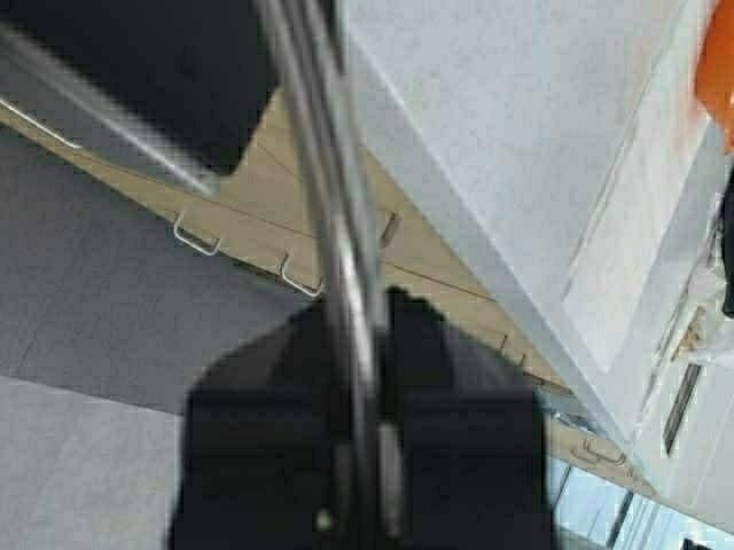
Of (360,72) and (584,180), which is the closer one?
(360,72)

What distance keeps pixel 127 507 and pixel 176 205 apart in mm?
665

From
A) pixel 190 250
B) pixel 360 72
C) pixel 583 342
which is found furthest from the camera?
pixel 190 250

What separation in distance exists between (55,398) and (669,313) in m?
0.911

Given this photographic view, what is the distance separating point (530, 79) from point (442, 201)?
0.070 m

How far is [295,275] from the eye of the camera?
1.112m

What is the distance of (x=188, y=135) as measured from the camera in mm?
180

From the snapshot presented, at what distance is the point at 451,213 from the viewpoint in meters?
0.358

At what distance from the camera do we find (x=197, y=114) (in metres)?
0.180

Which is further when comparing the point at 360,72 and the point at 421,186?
the point at 421,186

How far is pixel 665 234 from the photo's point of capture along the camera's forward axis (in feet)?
2.500

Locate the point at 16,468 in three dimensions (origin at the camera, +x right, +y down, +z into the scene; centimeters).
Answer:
(-53.6, 26.3, 114.9)

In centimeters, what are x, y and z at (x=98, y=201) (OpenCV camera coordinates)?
(-41.3, -14.5, 115.4)

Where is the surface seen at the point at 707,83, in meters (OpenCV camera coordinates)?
(0.276, -0.174, 0.614)

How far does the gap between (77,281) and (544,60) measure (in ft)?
3.190

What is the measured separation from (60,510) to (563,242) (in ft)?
3.526

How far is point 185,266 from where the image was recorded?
1.352 metres

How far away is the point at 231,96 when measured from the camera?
0.187 m

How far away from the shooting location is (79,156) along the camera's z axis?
0.965m

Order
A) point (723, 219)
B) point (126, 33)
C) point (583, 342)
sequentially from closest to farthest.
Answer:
point (126, 33) < point (583, 342) < point (723, 219)

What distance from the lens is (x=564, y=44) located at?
0.368 m

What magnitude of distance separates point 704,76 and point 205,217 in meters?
0.610

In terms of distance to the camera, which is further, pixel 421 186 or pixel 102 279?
pixel 102 279
